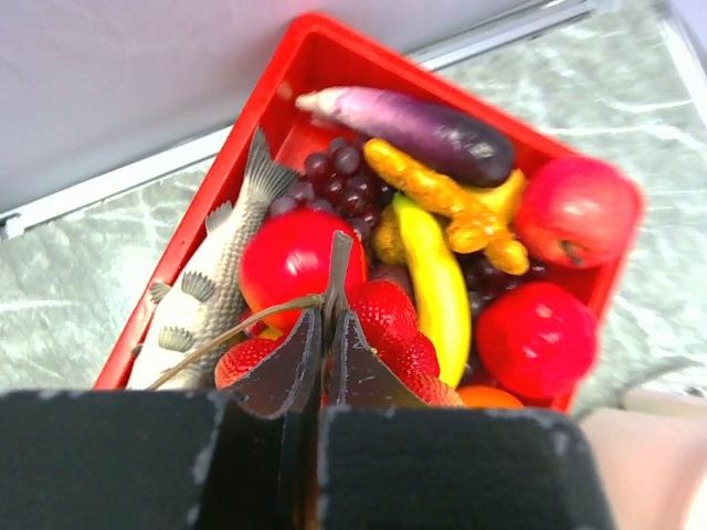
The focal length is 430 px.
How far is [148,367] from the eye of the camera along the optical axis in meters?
0.248

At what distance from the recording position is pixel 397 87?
1.036ft

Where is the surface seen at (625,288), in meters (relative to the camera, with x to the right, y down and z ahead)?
(0.258, 0.020, 0.404)

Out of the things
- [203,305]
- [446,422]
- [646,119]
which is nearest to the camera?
[446,422]

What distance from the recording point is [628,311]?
40.2cm

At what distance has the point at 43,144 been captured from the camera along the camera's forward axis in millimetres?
306

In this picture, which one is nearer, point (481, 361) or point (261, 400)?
point (261, 400)

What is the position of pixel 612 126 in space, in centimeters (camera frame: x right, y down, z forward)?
(25.4, -13.8, 41.7)

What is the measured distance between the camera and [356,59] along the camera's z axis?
0.309 metres

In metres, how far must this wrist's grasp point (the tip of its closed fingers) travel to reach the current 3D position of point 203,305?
0.132

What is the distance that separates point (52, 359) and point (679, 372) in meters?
0.543

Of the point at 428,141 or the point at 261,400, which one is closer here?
the point at 261,400

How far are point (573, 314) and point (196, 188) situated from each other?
295 millimetres

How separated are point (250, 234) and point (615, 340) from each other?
0.344 m

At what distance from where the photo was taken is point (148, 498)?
29 millimetres

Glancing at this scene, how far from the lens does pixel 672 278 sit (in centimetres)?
41.2

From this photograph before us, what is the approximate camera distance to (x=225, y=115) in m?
0.377

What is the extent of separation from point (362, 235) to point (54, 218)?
0.836 ft

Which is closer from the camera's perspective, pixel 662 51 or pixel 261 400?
pixel 261 400

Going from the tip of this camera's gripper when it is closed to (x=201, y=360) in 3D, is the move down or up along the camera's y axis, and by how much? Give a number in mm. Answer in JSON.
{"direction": "down", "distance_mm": 37}

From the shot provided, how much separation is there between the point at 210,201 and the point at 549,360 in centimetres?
23.3

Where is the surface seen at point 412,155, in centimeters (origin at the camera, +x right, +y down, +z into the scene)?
(4.4, -8.1, 31.1)

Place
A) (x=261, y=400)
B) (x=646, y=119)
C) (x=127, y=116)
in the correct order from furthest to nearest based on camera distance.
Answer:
(x=646, y=119)
(x=127, y=116)
(x=261, y=400)

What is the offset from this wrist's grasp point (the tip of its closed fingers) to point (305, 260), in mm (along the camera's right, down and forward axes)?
(-18, -22, 69)

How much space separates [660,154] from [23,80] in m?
0.523

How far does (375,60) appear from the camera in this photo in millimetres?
303

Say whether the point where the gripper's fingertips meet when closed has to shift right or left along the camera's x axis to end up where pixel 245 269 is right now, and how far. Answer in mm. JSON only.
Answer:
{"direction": "left", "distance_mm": 51}
